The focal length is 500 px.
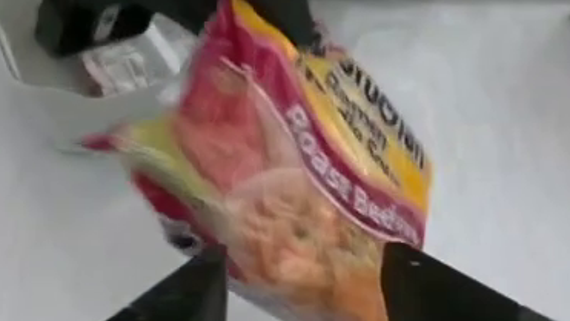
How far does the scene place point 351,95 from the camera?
161mm

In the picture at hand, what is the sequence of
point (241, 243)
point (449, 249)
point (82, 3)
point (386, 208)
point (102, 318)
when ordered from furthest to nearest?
point (449, 249), point (102, 318), point (82, 3), point (386, 208), point (241, 243)

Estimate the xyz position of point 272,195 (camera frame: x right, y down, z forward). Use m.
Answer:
(-0.004, 0.010, 0.136)

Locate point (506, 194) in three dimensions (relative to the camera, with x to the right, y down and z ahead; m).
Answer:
(0.164, 0.025, 0.379)

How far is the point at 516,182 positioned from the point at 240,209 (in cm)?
31.5

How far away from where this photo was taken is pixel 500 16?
1.597 feet

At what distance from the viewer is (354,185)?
5.74 inches

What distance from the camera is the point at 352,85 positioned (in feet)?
0.538

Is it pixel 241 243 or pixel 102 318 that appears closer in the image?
pixel 241 243

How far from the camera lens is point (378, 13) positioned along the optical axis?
0.476 meters

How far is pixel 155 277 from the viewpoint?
1.037ft

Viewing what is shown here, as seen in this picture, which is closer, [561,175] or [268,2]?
[268,2]

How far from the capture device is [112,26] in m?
0.233

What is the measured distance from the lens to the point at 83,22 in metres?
0.213

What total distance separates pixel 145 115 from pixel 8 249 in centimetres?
12.7

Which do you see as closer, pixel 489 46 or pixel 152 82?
pixel 152 82

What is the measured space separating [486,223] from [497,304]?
1.017ft

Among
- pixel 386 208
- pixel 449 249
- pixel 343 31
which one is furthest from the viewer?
pixel 343 31

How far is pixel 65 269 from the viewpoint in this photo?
0.312m

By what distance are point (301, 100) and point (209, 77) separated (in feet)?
0.090

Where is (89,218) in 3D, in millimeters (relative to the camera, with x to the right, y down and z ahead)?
(-134, 40, 333)

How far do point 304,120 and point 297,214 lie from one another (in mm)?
27
